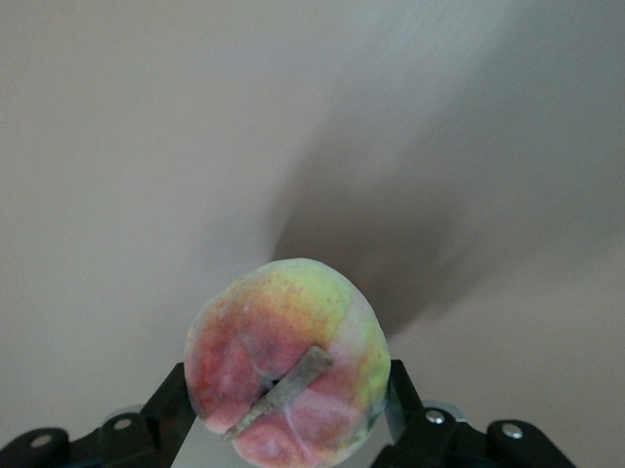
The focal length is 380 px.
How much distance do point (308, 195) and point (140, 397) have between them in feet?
0.540

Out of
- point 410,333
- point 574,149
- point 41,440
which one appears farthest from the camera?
point 410,333

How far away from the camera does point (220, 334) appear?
124 millimetres

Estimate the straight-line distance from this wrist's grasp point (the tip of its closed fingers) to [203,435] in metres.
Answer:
0.094

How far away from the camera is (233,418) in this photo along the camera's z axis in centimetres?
12.4

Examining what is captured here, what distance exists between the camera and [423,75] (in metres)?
0.158

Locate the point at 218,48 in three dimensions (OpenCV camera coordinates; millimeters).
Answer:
(-44, -85, 170)

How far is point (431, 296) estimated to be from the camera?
182mm

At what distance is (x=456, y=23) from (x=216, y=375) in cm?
16.2

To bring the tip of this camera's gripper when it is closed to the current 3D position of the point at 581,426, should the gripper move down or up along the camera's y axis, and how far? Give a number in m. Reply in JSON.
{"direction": "down", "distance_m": 0.034}

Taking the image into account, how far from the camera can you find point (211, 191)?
0.616 feet

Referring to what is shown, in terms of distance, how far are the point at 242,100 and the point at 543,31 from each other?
12.7 cm

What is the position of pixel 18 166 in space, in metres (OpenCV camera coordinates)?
(-0.162, -0.038, 0.204)

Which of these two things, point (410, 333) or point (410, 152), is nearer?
point (410, 152)

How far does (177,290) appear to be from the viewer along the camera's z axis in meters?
0.206

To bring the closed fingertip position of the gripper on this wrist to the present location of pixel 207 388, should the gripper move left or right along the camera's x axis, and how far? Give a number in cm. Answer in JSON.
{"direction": "left", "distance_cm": 2.5}

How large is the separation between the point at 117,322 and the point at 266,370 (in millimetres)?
141

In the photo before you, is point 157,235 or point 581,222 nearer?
point 581,222

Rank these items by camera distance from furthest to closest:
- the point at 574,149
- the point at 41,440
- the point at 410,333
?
the point at 410,333 → the point at 574,149 → the point at 41,440

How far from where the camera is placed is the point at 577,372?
0.178 metres

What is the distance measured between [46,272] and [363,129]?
19.8cm

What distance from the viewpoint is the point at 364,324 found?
0.417 ft

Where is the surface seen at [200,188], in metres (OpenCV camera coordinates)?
(-0.057, -0.023, 0.188)

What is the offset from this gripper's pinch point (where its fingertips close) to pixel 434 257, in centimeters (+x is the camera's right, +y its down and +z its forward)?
(6.7, -4.9, 1.3)

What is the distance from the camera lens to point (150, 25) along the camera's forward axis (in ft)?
0.566
